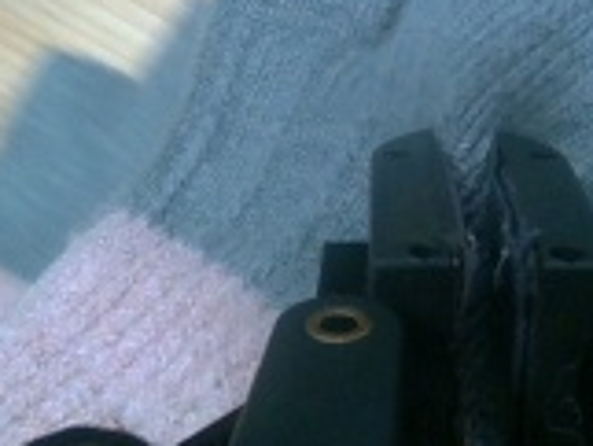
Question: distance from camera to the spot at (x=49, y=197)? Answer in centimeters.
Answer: 22.5cm, roughly.

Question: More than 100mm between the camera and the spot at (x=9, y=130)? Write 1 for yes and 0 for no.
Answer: 1

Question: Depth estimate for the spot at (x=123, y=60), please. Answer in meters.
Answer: Close to 0.258m.

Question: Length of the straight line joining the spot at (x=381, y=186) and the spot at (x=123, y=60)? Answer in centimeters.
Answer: Estimated: 18.0cm.

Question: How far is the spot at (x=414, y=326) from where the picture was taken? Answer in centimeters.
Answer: It's about 7.9cm away.

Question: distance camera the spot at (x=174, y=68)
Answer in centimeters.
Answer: I'd say 24.4cm.

